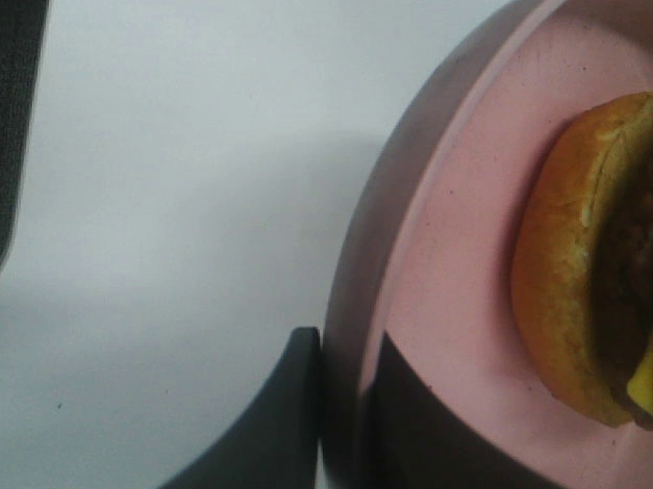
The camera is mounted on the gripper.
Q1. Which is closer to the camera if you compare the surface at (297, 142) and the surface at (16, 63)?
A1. the surface at (16, 63)

